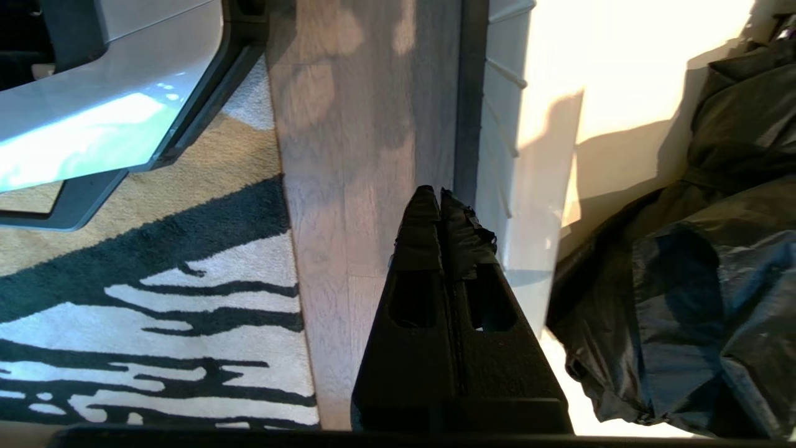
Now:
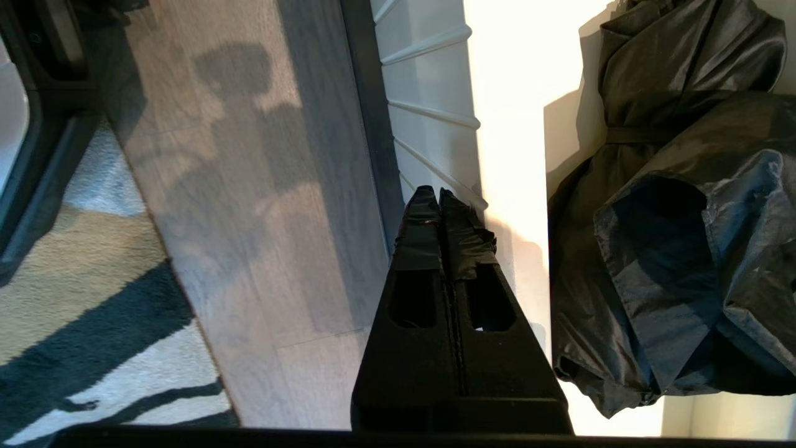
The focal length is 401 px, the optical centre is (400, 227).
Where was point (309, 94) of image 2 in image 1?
[436, 55]
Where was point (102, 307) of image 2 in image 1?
[224, 199]
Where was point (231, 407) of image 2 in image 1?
[300, 311]
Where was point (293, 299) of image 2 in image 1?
[373, 237]
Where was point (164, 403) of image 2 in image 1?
[251, 290]
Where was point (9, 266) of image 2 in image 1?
[178, 150]
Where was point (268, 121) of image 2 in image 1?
[393, 73]
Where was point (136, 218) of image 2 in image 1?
[265, 133]
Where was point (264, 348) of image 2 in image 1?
[338, 272]
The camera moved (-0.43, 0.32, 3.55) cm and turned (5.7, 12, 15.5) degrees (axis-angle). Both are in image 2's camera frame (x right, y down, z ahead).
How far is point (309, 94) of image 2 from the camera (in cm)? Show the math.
In image 1: (436, 55)
Lens distortion: small
Corrected for the turn = (436, 55) rotated by (-5.7, -12, -15.5) degrees = (312, 106)
Parallax in y = 106 - 94 = 12 px
Pixels from centre = 106 - 227 = -121 px
Depth = (focal length × move down - pixels from centre × move ahead) / parallax = (401 × 0.32 - (-121) × 3.55) / 12 = (128.32 - (-429.55)) / 12 = 557.87 / 12 = 46.5 cm
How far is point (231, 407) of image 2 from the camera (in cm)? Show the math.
In image 1: (300, 311)
Lens distortion: small
Corrected for the turn = (300, 311) rotated by (-5.7, -12, -15.5) degrees = (236, 400)
Parallax in y = 400 - 407 = -7 px, too small to triangulate
Depth by eye ≈ 58.2 cm
